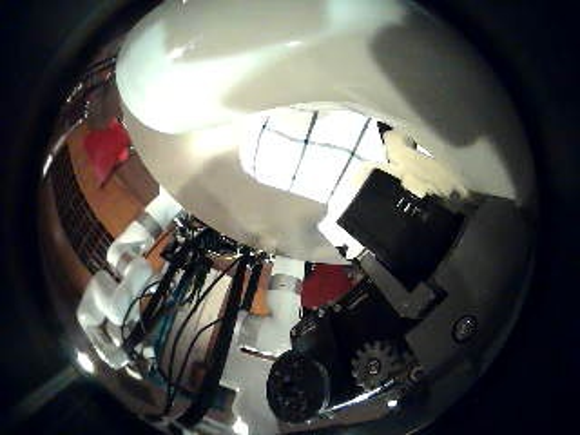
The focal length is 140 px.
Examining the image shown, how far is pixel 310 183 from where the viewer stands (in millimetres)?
170

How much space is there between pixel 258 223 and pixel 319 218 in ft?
0.439

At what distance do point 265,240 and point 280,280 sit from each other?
117 mm

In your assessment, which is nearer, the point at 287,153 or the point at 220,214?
the point at 287,153

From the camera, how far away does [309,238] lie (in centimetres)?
30.3

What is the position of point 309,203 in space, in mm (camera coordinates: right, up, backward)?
(35, 18, -237)

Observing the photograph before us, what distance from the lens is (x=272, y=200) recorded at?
246 millimetres

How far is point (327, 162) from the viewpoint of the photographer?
144 millimetres

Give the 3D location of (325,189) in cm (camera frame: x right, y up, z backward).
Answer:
(4.6, 3.1, -17.0)

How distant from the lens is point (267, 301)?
12.76 inches

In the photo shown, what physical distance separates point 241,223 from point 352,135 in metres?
0.277

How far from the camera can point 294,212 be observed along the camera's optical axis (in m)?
0.258

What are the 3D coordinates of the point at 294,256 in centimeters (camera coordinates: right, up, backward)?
(1.6, -11.7, -36.9)

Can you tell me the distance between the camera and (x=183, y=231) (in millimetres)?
536

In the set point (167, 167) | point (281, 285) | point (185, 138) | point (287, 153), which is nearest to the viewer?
point (287, 153)

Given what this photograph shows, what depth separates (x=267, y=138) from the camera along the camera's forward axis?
0.141m

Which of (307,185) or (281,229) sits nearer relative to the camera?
(307,185)

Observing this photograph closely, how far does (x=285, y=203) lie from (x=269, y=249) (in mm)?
172

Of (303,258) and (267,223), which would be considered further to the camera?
(303,258)

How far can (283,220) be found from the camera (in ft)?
0.904

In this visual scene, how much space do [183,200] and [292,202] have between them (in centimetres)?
27.6

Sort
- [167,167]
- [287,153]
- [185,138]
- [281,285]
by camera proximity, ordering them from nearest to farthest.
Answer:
[287,153] → [185,138] → [167,167] → [281,285]

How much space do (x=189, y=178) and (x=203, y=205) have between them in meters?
0.074
